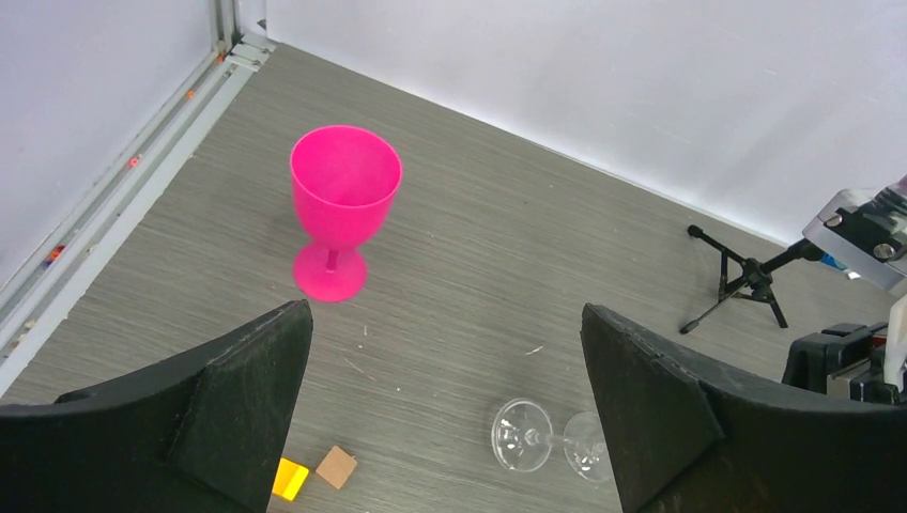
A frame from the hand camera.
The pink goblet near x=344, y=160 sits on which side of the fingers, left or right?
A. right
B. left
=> B.
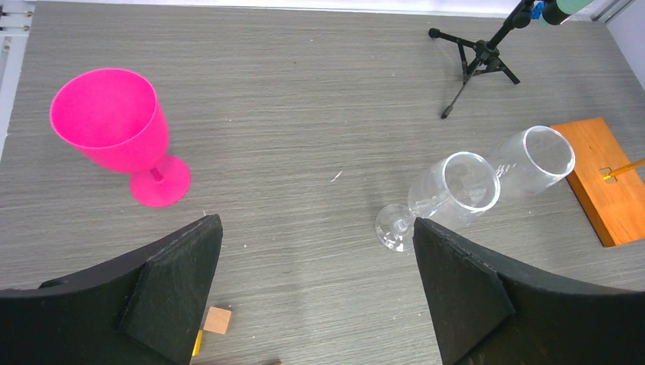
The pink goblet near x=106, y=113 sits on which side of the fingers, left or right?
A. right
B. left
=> B.
